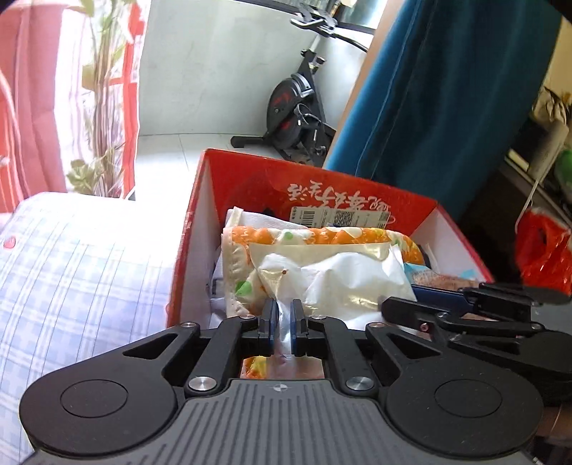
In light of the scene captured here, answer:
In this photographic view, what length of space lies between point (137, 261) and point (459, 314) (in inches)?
12.74

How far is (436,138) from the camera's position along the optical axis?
34.5cm

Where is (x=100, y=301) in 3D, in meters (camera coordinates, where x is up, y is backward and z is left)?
(-0.062, -0.226, 0.188)

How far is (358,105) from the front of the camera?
36.2cm

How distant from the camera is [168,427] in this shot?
0.139ft

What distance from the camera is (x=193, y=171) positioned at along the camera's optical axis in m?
1.382

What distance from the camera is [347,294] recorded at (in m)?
0.175

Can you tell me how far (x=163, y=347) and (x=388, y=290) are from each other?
156 millimetres

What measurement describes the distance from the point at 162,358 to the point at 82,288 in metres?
0.241

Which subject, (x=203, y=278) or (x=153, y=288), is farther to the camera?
(x=153, y=288)

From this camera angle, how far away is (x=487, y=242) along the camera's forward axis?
0.626m

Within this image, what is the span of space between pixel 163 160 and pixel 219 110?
591 mm

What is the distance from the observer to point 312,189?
28.5 cm

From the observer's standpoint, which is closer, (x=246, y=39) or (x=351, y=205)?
(x=351, y=205)

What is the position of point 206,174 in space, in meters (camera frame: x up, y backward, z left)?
(0.061, -0.229, 0.068)

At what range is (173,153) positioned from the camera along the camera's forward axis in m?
1.464

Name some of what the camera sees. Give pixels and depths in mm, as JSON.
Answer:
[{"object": "pale blue checked bed sheet", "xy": [78, 272], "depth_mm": 238}, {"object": "red cardboard box", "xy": [250, 179], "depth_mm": 267}, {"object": "crinkled white-filled packet", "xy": [332, 275], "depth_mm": 177}]

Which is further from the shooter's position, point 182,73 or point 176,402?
point 182,73
